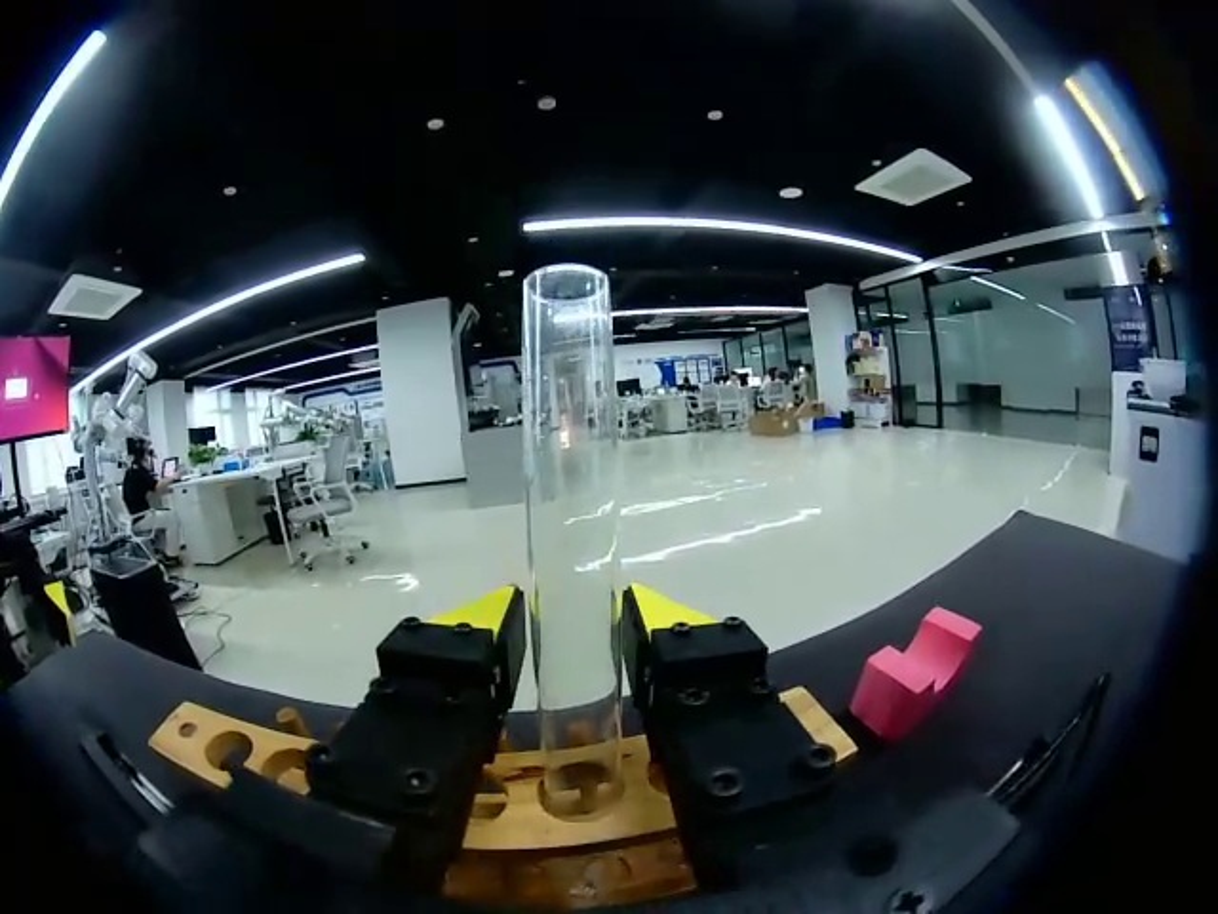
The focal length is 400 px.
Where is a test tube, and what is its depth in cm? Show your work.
Location: (568, 322)
Endpoints: (528, 541), (615, 539)
Size in pixels = √((615 - 528)² + (541 - 539)²) = 87 px
True size ≈ 2.1 cm
Depth = focal length × true size / size in pixels = 400 × 2.1 / 87 = 9.7 cm
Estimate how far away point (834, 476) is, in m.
3.21
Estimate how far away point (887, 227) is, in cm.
310.3
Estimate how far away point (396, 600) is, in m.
1.89
